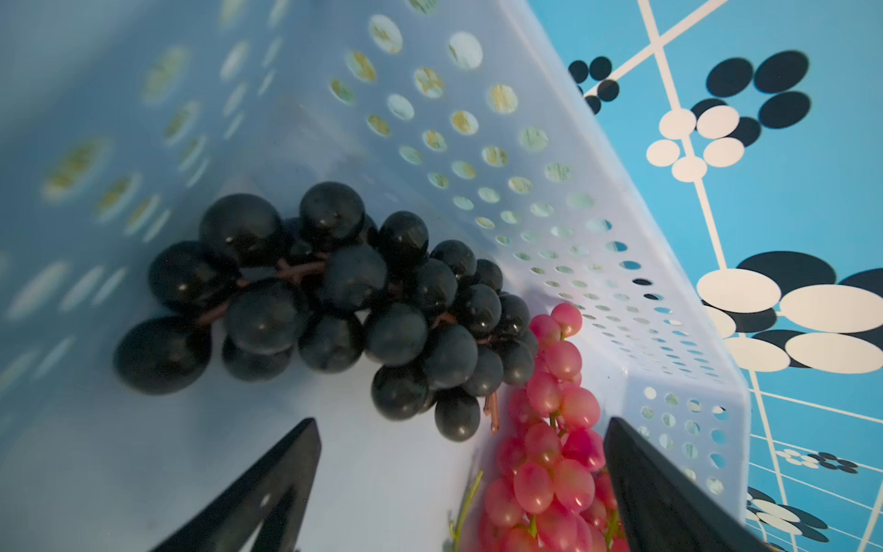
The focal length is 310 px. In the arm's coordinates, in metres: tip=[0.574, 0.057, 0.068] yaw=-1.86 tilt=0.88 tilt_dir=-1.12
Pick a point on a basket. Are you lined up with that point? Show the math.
Basket: at (363, 121)
Spot straight below the gripper: (422, 416)
Offset right in the image ~ -0.021 m
Offset up in the image ~ 0.097 m
Image right, in the arm's axes = (cos(yaw), sin(yaw)) = (cos(-1.86), sin(-1.86)) = (-0.285, -0.958)
Image up, in the arm's axes = (-sin(yaw), cos(yaw)) = (0.958, -0.285)
Move = offset right * image right + offset up * image up = -0.021 * (-0.285, -0.958) + 0.097 * (0.958, -0.285) = (0.099, -0.008) m
Goal = tip + move = (0.574, 0.057) + (0.099, -0.008) = (0.673, 0.049) m
Length of the move = sqrt(0.099**2 + (-0.008)**2) = 0.099 m
Lined up (within 0.02 m)? 0.099 >= 0.02, so no
